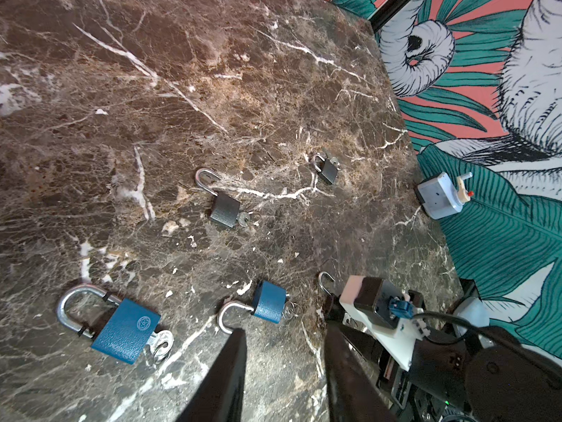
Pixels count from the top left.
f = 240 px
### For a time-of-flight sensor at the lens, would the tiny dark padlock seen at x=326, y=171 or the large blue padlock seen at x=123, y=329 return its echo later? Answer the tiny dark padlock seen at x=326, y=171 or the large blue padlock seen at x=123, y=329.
The tiny dark padlock

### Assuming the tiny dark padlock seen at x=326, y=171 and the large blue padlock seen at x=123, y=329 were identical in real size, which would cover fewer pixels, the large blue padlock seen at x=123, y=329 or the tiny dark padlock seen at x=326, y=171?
The tiny dark padlock

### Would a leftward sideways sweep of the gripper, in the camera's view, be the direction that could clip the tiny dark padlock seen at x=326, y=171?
No

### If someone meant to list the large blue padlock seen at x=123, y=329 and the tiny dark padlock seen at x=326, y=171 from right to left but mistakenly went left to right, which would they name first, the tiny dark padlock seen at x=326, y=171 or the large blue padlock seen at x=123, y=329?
The large blue padlock

